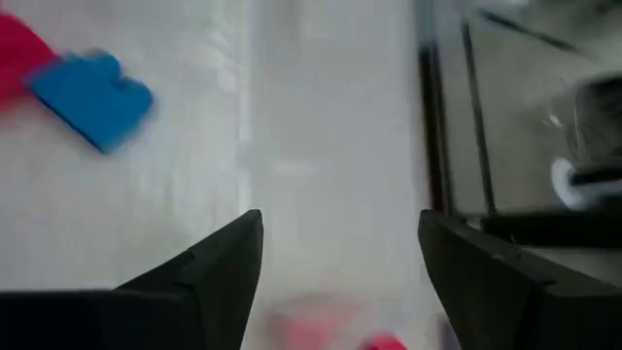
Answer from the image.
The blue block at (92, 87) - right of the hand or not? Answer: No
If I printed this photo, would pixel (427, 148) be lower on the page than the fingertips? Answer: No
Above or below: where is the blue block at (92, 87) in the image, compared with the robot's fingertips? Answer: Above
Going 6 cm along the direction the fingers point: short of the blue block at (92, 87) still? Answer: Yes
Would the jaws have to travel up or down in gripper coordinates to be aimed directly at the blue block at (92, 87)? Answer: Up
